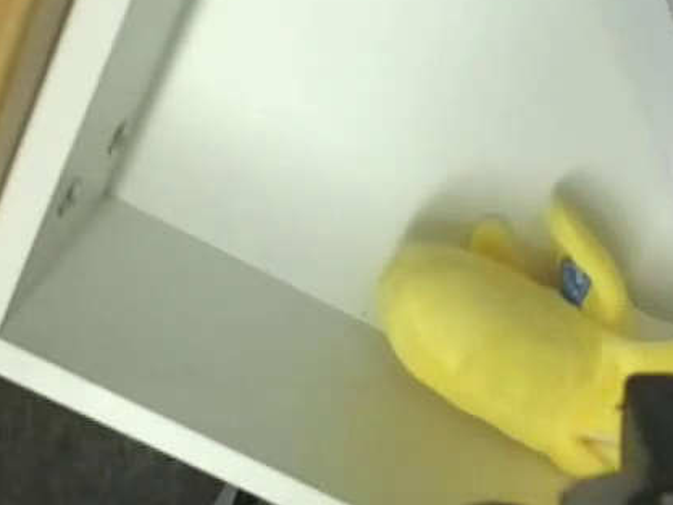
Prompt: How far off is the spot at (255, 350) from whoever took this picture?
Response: About 41.0 cm.

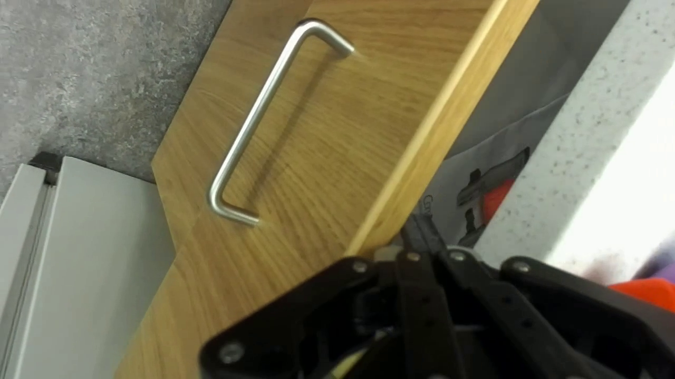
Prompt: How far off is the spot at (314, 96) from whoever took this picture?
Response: About 20.7 cm.

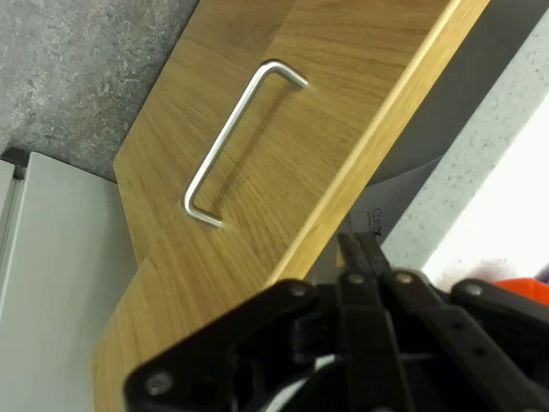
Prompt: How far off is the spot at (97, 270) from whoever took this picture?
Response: About 62.3 cm.

